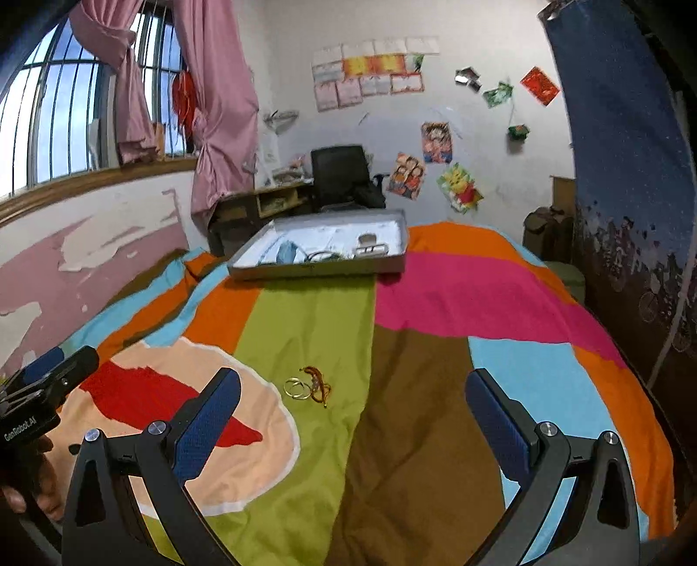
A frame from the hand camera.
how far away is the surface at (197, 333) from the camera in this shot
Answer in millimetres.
417
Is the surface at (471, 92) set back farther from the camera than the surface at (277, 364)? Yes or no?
yes
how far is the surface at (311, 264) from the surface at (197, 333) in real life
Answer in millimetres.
241
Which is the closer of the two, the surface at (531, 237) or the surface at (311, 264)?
surface at (311, 264)
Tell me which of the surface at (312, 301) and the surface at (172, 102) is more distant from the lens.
surface at (172, 102)
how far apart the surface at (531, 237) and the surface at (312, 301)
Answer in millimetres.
1342
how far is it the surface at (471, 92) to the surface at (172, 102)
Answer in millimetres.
2227
